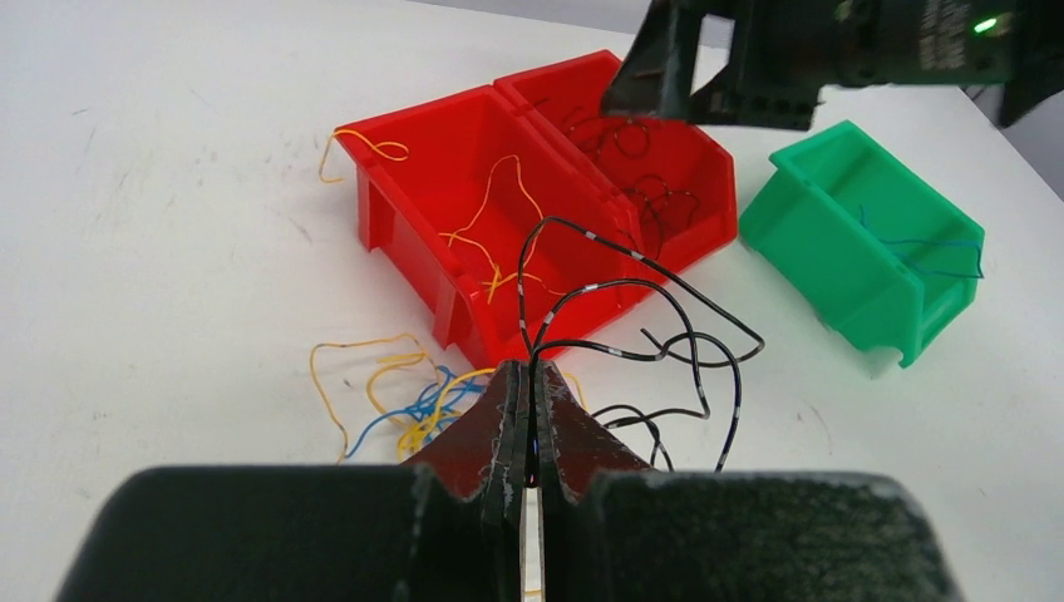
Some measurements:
the green bin range from camera: 38 cm
the green bin width estimate: 18 cm
